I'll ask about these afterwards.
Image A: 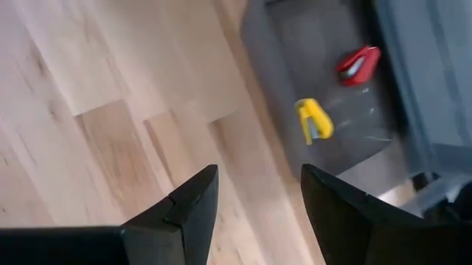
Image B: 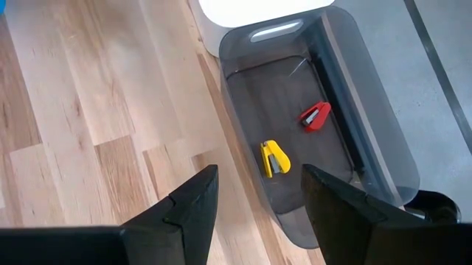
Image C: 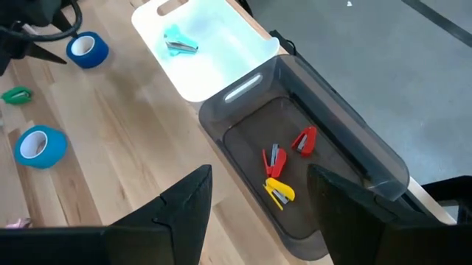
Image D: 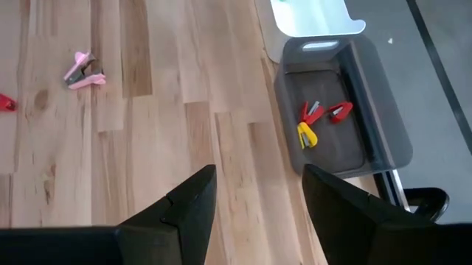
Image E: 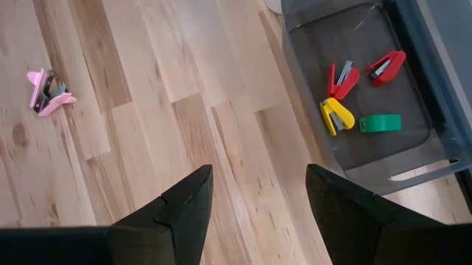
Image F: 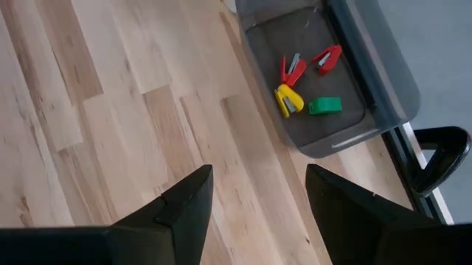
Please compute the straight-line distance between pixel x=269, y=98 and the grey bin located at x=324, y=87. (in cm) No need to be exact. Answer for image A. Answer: 6 cm
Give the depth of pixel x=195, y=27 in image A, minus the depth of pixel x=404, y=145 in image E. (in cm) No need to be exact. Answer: -6 cm
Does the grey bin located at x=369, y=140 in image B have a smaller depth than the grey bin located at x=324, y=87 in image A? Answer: nope
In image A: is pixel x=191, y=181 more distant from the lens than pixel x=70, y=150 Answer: nope
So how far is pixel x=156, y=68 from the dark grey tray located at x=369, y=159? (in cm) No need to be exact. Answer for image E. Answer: 27 cm
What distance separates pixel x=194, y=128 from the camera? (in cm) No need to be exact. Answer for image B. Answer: 27 cm
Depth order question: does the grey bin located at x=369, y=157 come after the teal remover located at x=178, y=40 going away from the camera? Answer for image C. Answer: nope
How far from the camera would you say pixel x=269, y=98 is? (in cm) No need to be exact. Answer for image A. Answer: 21 cm
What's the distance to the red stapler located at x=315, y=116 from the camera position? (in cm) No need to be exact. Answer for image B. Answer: 27 cm
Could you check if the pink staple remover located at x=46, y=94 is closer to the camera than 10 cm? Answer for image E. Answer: nope
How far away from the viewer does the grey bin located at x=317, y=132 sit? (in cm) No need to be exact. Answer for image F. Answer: 31 cm
